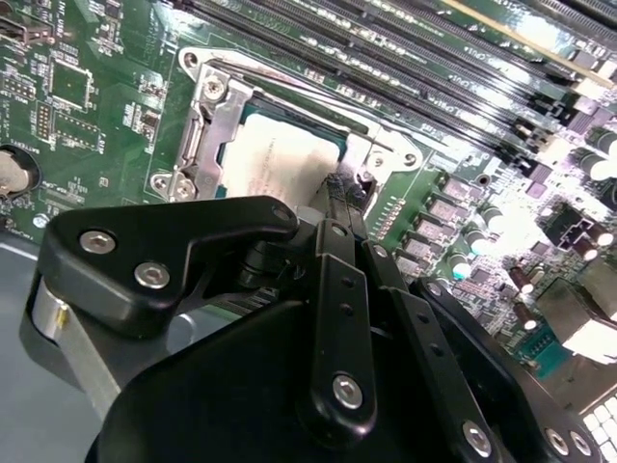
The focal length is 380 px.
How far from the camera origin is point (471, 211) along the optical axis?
0.16 m

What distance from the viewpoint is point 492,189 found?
0.16 metres

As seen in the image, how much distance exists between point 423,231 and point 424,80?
0.06 meters

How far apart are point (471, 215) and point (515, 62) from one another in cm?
6.2

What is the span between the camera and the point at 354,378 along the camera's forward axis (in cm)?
6.6

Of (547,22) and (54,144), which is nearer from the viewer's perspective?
(547,22)

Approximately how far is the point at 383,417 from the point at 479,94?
120 millimetres

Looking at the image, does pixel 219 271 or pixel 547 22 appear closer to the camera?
pixel 219 271

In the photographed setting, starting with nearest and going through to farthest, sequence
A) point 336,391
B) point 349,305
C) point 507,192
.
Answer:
1. point 336,391
2. point 349,305
3. point 507,192

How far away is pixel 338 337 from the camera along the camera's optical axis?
7.3 cm

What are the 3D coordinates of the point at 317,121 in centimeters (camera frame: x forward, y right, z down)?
(14.8, 0.4, -4.2)

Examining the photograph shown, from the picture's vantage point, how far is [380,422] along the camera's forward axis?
0.07m

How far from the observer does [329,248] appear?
0.10m

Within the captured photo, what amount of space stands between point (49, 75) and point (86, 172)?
0.04 metres

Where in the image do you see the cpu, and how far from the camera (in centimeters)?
[275,164], 15.4 centimeters

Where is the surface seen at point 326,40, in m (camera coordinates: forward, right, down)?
(0.136, 0.007, -0.068)

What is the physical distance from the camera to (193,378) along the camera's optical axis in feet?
0.20

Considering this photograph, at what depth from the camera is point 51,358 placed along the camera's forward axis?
0.08 meters
